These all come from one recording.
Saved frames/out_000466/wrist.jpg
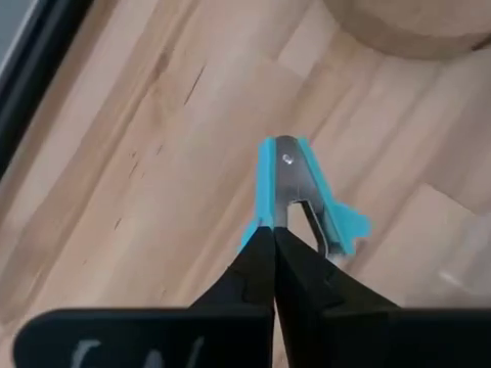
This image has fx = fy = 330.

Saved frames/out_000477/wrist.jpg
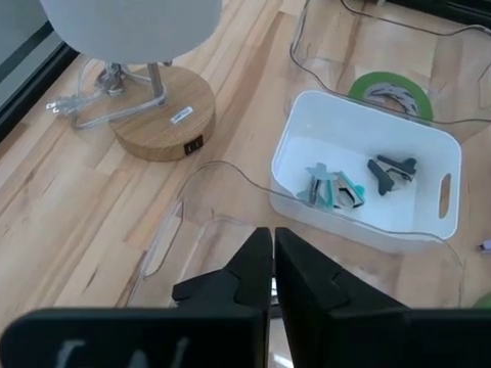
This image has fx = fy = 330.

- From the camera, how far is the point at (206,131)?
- It's roughly 44.5 cm from the lens.
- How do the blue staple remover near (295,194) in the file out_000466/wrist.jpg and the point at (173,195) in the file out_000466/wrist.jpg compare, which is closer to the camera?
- The blue staple remover near (295,194) in the file out_000466/wrist.jpg is nearer the lens.
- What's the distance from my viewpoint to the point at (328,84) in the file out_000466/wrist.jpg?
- The depth is 22.0 cm.
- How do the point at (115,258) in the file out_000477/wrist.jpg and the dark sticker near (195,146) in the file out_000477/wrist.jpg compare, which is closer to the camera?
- The closer one is the point at (115,258) in the file out_000477/wrist.jpg.
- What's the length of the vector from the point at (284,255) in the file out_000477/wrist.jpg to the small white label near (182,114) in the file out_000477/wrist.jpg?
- It's about 38.2 cm.
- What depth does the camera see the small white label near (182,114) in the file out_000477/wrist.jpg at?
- Roughly 44.0 cm from the viewpoint.
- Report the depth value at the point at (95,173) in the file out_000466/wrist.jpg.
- Around 24.4 cm.
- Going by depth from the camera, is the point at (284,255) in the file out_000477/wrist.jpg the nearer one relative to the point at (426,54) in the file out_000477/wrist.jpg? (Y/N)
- Y
